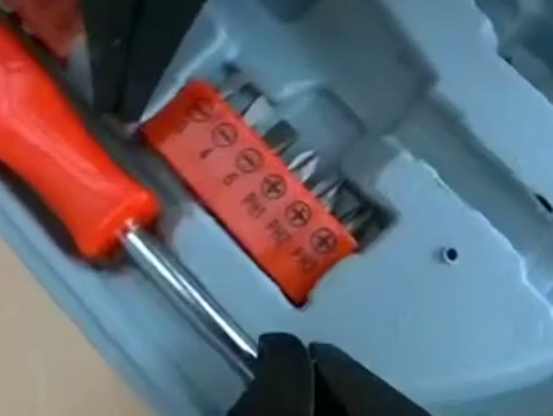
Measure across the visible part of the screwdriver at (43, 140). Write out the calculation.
Real size ≈ 1.9 cm
Edge pixels: (12, 169), (75, 111)
Apparent size = sqrt((75 - 12)^2 + (169 - 111)^2) = 86 px
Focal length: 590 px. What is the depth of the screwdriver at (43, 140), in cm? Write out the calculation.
Depth = focal length * real size / apparent size = 590 * 1.9 / 86 = 13.0 cm
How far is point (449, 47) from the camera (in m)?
0.128
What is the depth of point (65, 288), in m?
0.122
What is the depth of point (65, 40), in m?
0.134
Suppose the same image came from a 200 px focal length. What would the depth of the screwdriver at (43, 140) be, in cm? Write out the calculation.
Depth = focal length * real size / apparent size = 200 * 1.9 / 86 = 4.4 cm
